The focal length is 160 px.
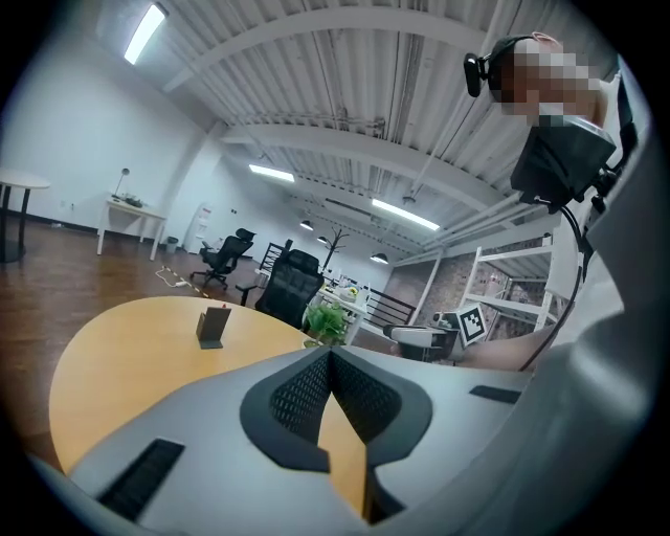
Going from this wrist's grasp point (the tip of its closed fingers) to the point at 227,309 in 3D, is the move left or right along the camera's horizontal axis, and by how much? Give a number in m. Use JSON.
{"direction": "left", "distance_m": 0.352}

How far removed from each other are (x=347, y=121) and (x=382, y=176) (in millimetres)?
1280

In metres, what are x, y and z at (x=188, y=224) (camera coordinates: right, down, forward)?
(-3.250, -0.887, 2.845)

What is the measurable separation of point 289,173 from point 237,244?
5.538 feet

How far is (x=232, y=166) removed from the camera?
3.434m

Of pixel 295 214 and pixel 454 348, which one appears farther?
pixel 295 214

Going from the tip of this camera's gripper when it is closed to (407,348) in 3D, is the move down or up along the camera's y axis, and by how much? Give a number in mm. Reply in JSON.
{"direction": "down", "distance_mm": 113}

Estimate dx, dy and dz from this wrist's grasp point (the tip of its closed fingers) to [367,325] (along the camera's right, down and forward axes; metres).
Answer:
(1.001, 1.631, 3.945)

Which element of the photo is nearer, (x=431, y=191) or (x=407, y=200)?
(x=407, y=200)

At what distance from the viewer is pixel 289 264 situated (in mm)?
1495

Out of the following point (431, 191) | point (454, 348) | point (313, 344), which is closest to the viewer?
point (454, 348)

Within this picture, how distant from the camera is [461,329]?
0.738 feet

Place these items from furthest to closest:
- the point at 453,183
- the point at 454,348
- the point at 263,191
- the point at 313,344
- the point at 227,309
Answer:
the point at 263,191 → the point at 453,183 → the point at 313,344 → the point at 227,309 → the point at 454,348

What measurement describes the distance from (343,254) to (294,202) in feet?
8.332

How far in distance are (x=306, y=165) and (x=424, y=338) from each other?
4143mm

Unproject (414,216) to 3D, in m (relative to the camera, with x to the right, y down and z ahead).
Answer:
(1.393, -0.788, 2.404)

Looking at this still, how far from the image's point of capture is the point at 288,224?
546.8 centimetres

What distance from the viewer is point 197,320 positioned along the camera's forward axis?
1.678 feet

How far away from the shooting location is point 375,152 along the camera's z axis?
184.3 centimetres

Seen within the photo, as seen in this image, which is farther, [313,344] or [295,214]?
[295,214]

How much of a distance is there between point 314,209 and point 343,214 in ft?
3.503

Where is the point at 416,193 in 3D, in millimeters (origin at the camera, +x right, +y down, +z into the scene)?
(1656, -1361, 2698)

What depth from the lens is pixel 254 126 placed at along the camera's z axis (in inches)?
90.23

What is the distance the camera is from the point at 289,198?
5.362 m

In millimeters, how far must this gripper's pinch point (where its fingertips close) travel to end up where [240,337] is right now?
653

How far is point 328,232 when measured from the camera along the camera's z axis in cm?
538.9

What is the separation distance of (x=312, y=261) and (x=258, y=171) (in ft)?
9.728
